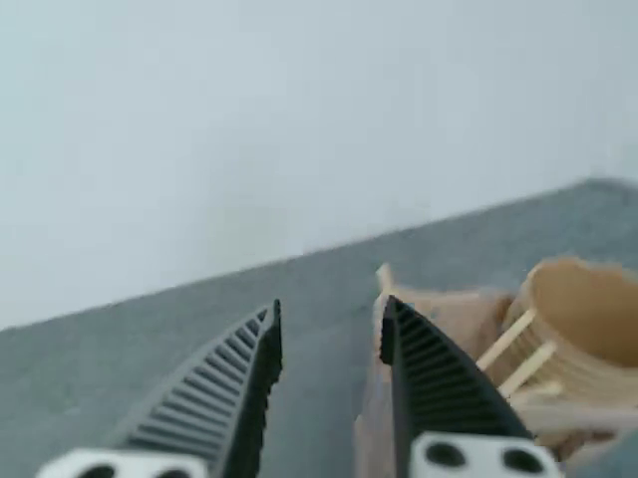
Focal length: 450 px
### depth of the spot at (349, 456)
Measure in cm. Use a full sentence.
The distance between the lens and the spot at (349, 456) is 35.3 centimeters.

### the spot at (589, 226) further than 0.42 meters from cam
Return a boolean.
True

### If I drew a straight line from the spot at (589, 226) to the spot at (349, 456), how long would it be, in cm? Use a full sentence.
As the crow flies, the spot at (589, 226) to the spot at (349, 456) is 44.2 centimeters.

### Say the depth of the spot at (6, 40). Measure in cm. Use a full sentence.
The spot at (6, 40) has a depth from the camera of 29.4 centimeters.

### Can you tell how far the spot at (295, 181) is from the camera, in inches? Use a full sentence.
The depth of the spot at (295, 181) is 18.3 inches.

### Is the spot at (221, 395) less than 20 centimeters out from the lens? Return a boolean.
True

